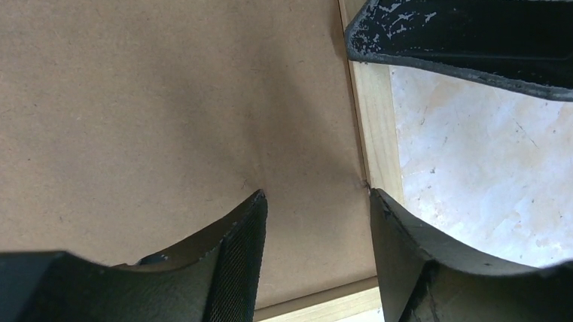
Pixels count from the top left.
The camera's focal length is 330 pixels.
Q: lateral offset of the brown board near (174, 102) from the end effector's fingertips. 60 millimeters left, approximately.
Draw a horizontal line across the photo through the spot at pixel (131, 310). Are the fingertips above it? Yes.
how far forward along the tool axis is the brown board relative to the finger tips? Roughly 22 millimeters.
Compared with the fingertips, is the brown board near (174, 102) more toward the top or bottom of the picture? The brown board near (174, 102) is closer to the top edge than the fingertips.
